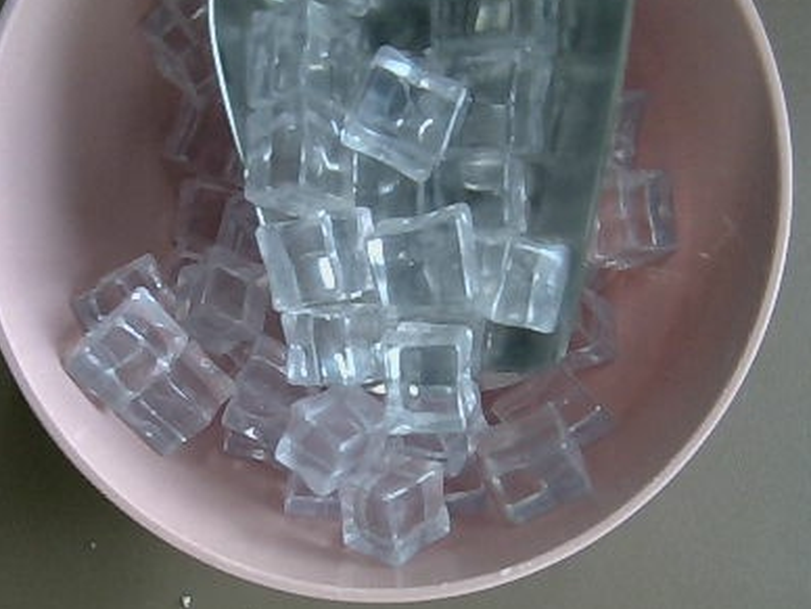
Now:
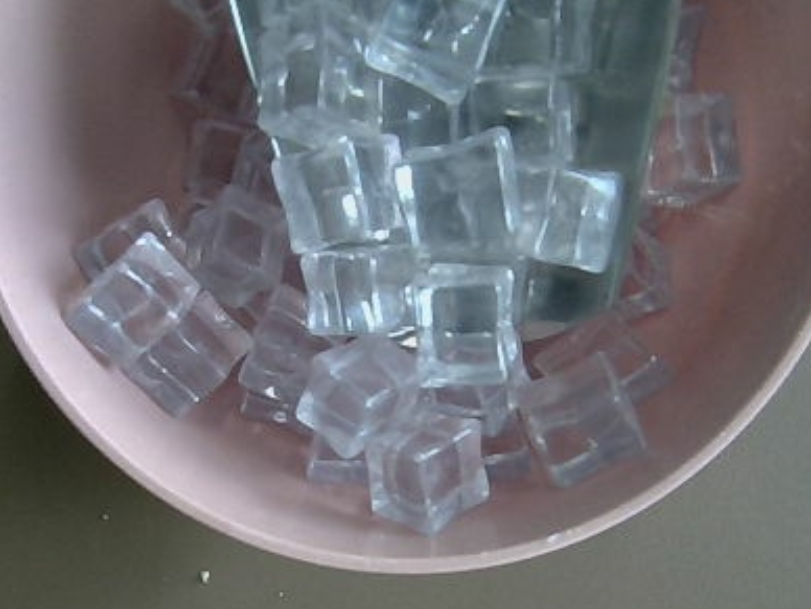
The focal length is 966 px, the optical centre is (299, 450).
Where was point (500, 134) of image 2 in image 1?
[461, 212]
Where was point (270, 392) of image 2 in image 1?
[251, 433]
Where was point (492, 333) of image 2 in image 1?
[452, 387]
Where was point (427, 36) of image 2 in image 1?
[397, 124]
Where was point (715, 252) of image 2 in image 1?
[655, 310]
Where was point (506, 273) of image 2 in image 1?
[466, 332]
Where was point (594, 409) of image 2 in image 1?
[544, 454]
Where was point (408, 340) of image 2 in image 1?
[377, 387]
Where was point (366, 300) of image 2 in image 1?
[340, 352]
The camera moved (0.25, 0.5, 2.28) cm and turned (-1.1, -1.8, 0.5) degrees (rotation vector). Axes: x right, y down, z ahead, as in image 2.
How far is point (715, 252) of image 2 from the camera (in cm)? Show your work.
In image 1: (655, 310)
Lens distortion: small
Corrected for the turn = (655, 310) rotated by (1.1, 1.8, -0.5) degrees = (690, 286)
Parallax in y = 286 − 252 = 34 px
Pixels from centre = 286 − 450 = -164 px
Depth = (focal length × move down − pixels from centre × move ahead) ÷ parallax = (966 × 0.5 − (-164) × 2.28) ÷ 34 = (483 − (-373.92)) ÷ 34 = 856.92 ÷ 34 = 25.2 cm
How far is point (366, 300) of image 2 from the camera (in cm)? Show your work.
In image 1: (340, 352)
Lens distortion: small
Corrected for the turn = (340, 352) rotated by (1.1, 1.8, -0.5) degrees = (370, 333)
Parallax in y = 333 − 300 = 33 px
Pixels from centre = 333 − 450 = -117 px
Depth = (focal length × move down − pixels from centre × move ahead) ÷ parallax = (966 × 0.5 − (-117) × 2.28) ÷ 33 = (483 − (-266.76)) ÷ 33 = 749.76 ÷ 33 = 22.7 cm
